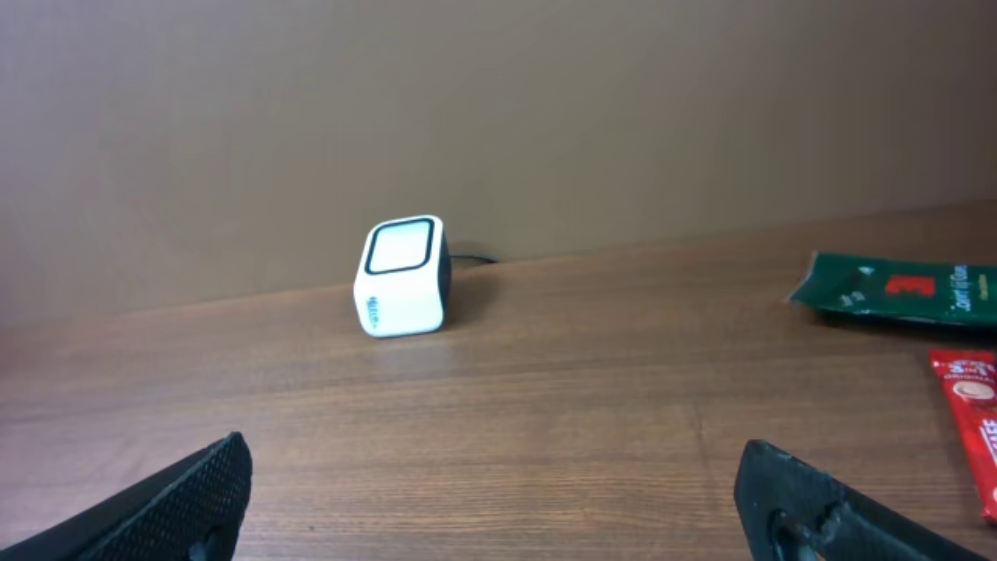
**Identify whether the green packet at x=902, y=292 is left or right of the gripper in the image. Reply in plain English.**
With respect to the fingers, the green packet at x=902, y=292 is located on the right.

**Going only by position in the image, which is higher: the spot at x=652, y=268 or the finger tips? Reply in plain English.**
The spot at x=652, y=268 is higher in the image.

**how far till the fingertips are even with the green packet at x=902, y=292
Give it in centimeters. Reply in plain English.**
The approach-axis offset between the TCP and the green packet at x=902, y=292 is 29.0 centimeters.

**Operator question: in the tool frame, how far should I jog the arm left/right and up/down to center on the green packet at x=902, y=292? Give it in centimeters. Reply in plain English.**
To line the gripper up with the green packet at x=902, y=292 in its own frame, it should move 32.5 centimeters right and 10.5 centimeters down.

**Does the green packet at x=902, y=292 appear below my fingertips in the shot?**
No.

